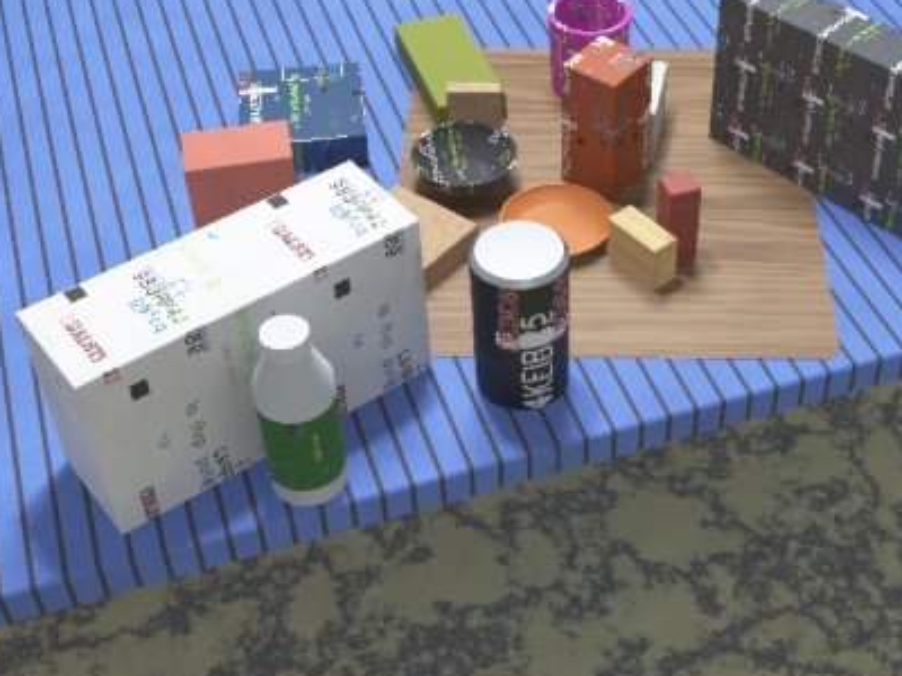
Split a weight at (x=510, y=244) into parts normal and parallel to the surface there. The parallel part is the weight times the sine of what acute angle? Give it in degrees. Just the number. 0
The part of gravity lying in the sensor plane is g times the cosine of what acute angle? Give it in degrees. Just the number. 44
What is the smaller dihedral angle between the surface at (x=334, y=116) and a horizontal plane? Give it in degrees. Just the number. 0
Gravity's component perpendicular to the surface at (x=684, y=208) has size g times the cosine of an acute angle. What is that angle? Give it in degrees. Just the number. 90
